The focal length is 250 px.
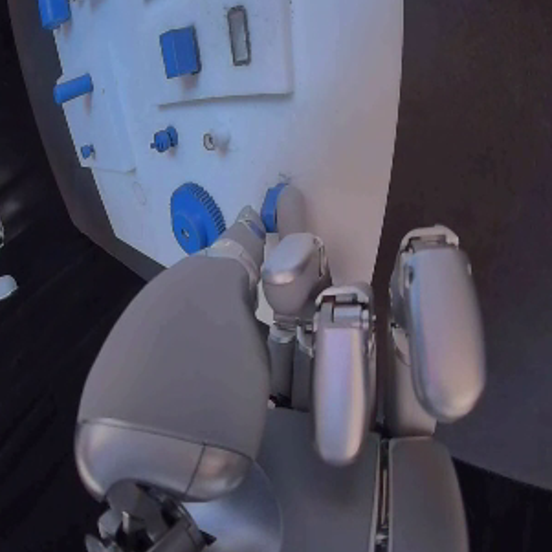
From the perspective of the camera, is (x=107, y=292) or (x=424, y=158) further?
(x=107, y=292)

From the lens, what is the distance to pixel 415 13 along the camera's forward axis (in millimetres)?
72

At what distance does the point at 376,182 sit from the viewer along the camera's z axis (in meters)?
0.120

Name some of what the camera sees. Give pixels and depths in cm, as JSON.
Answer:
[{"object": "blue gear", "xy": [195, 217], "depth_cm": 18.8}]

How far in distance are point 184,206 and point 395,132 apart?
16.0cm

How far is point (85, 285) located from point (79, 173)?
0.595m

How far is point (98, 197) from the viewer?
327 millimetres

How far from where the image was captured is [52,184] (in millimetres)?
817

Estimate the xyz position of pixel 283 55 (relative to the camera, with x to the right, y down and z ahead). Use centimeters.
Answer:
(0.5, -8.6, 10.4)

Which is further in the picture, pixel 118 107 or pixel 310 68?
pixel 118 107

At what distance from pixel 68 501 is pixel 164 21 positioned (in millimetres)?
694

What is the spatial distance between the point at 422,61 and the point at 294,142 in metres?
0.075

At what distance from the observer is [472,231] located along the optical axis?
10.7cm

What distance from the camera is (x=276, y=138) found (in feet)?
0.448

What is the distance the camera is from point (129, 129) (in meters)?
0.200

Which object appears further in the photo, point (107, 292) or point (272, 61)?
point (107, 292)

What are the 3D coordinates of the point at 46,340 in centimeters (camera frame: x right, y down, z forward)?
(-74.5, 18.2, 58.6)

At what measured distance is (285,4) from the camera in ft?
0.297
